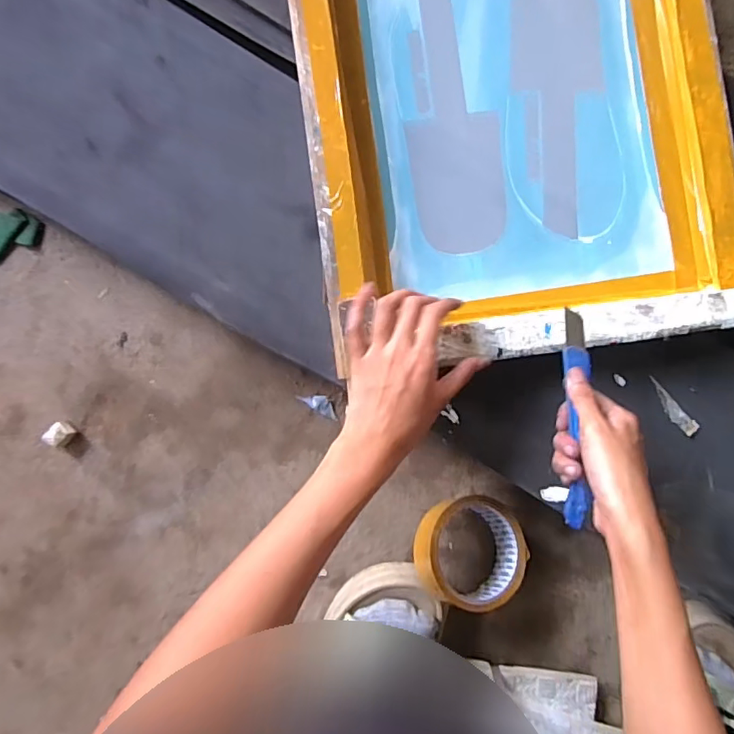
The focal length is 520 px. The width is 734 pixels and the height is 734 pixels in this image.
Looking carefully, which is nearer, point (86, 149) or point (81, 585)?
point (86, 149)

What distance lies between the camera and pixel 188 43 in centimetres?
47.6

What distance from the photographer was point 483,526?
0.532 m

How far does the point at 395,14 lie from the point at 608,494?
1.479 feet

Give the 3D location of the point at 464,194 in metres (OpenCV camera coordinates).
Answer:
(0.094, -0.163, 0.456)

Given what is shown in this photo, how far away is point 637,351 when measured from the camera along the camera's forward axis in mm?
454

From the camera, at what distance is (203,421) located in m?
0.554

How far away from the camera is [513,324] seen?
1.416 ft

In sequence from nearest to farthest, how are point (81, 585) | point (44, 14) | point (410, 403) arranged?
point (410, 403) < point (44, 14) < point (81, 585)

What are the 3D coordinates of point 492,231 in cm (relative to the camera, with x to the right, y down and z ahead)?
(12.0, -12.8, 45.6)

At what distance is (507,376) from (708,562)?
0.247 m

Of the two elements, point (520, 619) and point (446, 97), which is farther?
point (520, 619)

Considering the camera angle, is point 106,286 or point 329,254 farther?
point 106,286

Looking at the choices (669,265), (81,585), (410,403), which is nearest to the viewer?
(410,403)

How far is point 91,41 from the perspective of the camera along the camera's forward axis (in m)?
0.485

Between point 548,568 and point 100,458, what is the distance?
0.457 m

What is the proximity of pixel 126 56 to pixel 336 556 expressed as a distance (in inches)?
20.43

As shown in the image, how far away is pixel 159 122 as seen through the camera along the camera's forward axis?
49.0cm

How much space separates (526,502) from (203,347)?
0.362 meters

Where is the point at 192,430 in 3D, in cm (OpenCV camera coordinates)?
(-16.5, 5.6, 55.6)

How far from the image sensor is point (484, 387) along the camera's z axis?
0.486 metres

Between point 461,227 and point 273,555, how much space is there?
30.4cm

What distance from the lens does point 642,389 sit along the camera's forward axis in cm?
45.7
